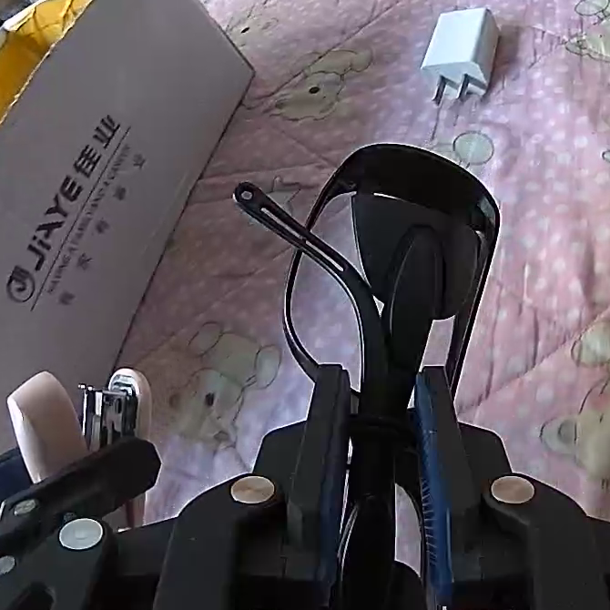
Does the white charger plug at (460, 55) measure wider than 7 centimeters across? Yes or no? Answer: no
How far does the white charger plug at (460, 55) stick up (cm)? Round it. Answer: around 2 centimeters
